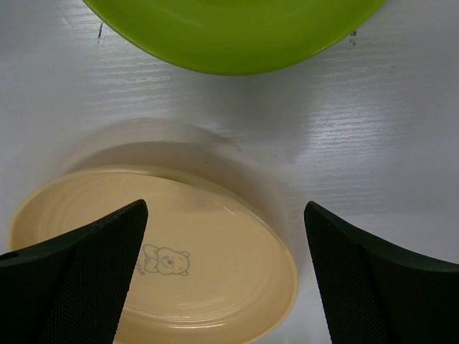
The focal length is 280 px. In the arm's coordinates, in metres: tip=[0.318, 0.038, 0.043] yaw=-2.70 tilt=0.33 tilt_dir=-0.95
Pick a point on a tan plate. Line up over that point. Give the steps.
Tan plate: at (216, 279)
Going straight down, the gripper lands at: (229, 174)
Gap right in the image ≈ -0.013 m
Gap up in the image ≈ -0.105 m
Image right, in the arm's axes = (cos(yaw), sin(yaw)) = (cos(-2.70), sin(-2.70)) = (-0.904, -0.427)
Image up, in the arm's axes = (-sin(yaw), cos(yaw)) = (0.427, -0.904)
Move = gap right * image right + gap up * image up = -0.013 * (-0.904, -0.427) + (-0.105) * (0.427, -0.904) = (-0.033, 0.100) m
New position = tip + move = (0.318, 0.038) + (-0.033, 0.100) = (0.285, 0.138) m
Length of the move = sqrt((-0.033)^2 + 0.100^2) = 0.105 m
Lined up before the move (within 0.02 m)? 0.105 >= 0.02, so no
